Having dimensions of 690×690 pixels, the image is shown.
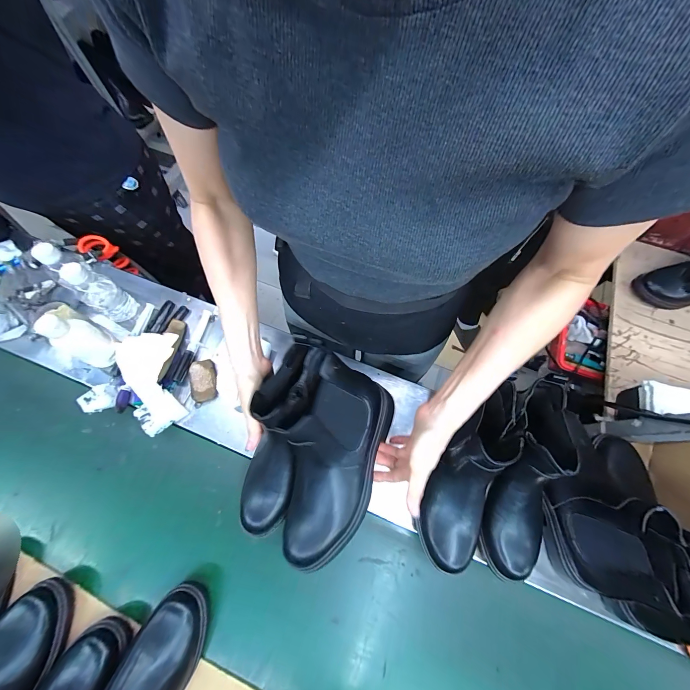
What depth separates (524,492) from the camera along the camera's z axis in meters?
0.41

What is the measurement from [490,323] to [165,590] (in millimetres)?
625

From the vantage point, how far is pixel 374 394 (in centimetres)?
42.6

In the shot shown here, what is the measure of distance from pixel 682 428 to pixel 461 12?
1.958 ft

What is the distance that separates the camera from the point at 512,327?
33.1 centimetres

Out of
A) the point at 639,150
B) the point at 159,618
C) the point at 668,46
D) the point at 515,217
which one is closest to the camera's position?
the point at 668,46

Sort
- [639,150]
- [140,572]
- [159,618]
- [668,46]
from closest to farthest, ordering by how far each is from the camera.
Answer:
[668,46], [639,150], [159,618], [140,572]

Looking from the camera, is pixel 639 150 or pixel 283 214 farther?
pixel 283 214

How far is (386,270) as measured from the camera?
24.8 centimetres

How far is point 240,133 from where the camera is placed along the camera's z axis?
7.44 inches

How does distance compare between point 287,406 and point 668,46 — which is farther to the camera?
point 287,406

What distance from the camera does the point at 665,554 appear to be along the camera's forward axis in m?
0.35

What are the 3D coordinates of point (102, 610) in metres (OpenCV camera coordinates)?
(-0.374, 0.409, 0.456)

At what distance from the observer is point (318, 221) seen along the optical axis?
8.99 inches

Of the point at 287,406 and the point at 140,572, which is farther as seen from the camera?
the point at 140,572

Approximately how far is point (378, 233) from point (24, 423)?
77.1 centimetres

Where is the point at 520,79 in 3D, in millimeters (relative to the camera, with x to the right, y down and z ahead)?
(81, -122, 136)

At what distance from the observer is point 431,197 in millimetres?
187

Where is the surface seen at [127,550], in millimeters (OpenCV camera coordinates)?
(-360, 341, 490)

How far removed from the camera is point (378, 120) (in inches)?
6.55

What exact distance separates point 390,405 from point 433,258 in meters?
0.28

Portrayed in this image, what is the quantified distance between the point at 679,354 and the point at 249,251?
912mm

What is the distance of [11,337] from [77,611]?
491 mm
